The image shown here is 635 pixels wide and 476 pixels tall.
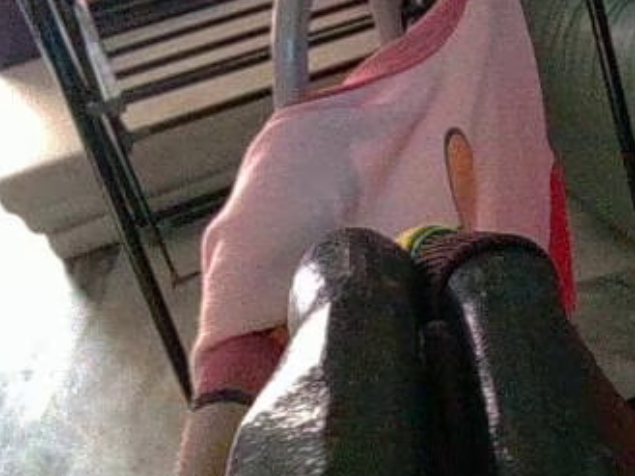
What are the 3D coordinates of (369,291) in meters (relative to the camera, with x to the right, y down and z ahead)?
(0.005, 0.005, 0.075)

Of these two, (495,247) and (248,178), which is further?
(248,178)

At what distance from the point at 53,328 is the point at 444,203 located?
46.67 inches

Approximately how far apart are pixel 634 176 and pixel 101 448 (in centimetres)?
75.5

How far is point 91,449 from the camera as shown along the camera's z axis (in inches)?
41.46

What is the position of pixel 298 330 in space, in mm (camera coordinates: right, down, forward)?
(-2, 9, 76)

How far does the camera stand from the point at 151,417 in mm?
1077

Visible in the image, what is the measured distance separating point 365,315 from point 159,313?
0.674m

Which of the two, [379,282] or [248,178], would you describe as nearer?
[379,282]

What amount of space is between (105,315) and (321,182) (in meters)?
1.188

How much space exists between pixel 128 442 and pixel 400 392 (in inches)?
41.30

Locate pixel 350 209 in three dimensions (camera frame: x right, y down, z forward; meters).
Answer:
(0.006, -0.006, 0.149)

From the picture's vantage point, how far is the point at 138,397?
3.651 ft

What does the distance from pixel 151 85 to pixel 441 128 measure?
595mm

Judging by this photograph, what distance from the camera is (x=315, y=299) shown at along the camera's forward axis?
0.252 feet

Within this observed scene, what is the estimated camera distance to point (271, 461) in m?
0.061

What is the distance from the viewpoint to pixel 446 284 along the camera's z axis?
0.265 feet

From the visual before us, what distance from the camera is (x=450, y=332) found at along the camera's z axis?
0.248 feet

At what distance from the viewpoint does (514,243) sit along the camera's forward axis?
3.24 inches

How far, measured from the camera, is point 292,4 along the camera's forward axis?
0.540ft
